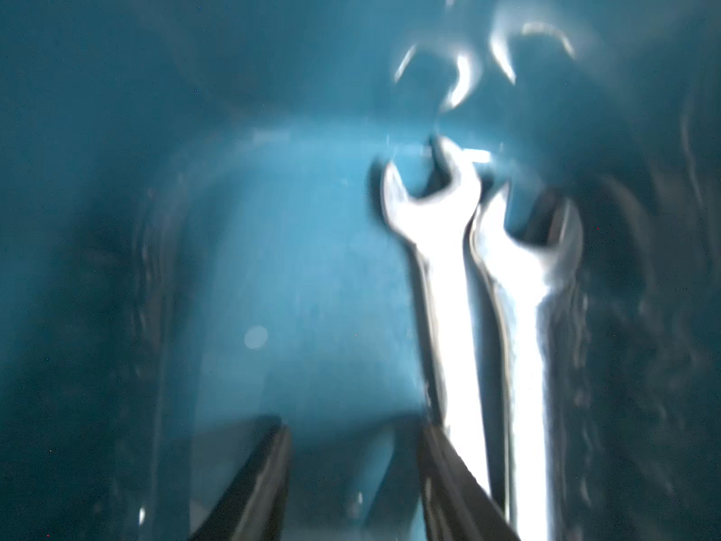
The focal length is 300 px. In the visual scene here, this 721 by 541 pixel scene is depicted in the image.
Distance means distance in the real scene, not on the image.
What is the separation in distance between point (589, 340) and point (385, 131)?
0.300 feet

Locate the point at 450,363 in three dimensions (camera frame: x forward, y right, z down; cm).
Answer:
(9.6, 2.8, 2.7)

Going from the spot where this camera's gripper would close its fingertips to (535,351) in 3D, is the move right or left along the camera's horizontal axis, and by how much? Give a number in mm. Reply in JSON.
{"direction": "right", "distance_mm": 57}

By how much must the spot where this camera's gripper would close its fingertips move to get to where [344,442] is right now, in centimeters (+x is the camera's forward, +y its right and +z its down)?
(0.0, -0.4, 0.1)

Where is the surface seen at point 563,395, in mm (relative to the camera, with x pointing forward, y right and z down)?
(99, 65, 37)

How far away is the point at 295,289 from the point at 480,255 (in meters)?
0.06

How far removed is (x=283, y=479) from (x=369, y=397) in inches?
1.28

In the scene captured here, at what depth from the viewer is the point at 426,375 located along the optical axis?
3.85 inches

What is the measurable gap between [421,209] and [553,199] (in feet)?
0.15

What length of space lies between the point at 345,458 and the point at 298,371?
29 mm

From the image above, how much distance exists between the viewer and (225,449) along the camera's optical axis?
0.10m

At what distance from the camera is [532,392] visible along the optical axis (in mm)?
97

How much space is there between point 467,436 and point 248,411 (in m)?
0.07

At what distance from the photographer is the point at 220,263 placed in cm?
9.6

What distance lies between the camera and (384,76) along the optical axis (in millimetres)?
85

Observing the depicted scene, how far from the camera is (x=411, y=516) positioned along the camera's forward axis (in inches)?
3.78

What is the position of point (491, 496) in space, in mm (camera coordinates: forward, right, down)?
(96, 41, 66)

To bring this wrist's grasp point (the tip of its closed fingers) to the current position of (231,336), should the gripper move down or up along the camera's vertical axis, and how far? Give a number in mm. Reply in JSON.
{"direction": "up", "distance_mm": 29}

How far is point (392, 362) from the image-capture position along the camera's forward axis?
9.7cm

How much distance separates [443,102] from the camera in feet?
0.30

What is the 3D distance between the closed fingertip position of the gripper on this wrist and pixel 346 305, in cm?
3.9

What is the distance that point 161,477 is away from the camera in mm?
94
